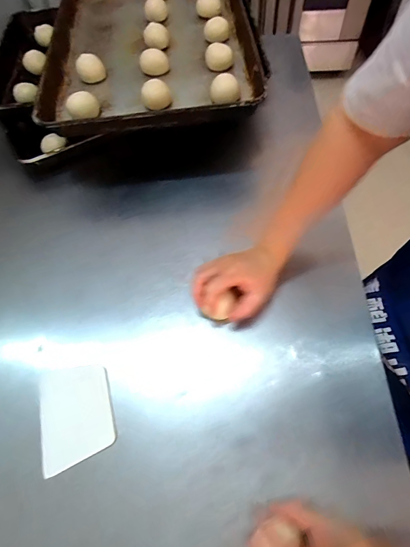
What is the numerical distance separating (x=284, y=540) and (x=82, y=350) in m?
0.368

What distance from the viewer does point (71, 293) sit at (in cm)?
58.4

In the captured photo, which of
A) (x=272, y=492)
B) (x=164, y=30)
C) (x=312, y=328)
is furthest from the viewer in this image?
(x=164, y=30)

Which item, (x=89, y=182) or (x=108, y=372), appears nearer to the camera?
(x=108, y=372)

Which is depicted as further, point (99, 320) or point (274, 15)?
point (274, 15)

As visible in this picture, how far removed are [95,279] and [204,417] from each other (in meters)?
0.298

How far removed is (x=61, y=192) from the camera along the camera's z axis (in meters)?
0.676

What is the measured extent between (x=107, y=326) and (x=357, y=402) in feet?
1.273

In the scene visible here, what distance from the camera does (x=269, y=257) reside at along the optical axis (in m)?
0.471

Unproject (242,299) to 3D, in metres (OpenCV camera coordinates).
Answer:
(0.055, 0.038, 0.479)

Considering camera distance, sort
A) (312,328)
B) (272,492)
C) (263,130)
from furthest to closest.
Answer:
1. (263,130)
2. (312,328)
3. (272,492)

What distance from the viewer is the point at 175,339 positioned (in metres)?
0.512

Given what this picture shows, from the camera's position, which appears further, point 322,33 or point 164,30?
point 322,33

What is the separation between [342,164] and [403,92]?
0.357ft

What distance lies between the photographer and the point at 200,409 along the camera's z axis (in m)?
0.456

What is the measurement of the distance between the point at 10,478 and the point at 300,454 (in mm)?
380

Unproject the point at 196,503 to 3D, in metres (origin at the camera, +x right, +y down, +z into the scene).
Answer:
(-0.010, 0.279, 0.401)

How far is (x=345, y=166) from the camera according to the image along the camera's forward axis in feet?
1.325

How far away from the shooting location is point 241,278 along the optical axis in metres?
0.464

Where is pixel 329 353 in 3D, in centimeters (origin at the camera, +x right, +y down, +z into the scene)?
(18.9, 12.2, 49.2)

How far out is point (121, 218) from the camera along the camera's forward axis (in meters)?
0.625

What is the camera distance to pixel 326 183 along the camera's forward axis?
1.376ft

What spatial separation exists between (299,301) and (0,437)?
490 millimetres
